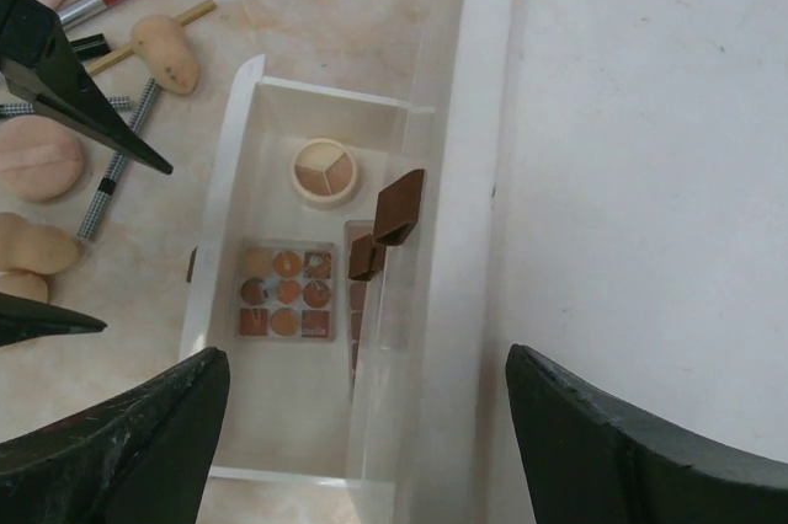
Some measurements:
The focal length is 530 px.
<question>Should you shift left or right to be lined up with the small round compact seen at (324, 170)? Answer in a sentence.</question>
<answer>In the photo, the small round compact seen at (324, 170) is found to the left of the gripper.</answer>
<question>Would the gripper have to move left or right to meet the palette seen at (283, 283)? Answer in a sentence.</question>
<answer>The lateral correction needed for the palette seen at (283, 283) is to the left.</answer>
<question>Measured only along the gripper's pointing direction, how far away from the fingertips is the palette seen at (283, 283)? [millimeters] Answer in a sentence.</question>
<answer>Moving straight along its axis, the tool tip reaches the level of the palette seen at (283, 283) after 160 mm.</answer>
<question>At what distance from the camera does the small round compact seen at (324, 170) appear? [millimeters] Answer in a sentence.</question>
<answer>From the lens, the small round compact seen at (324, 170) is about 383 mm away.</answer>
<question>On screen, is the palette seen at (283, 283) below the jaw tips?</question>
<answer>No.</answer>
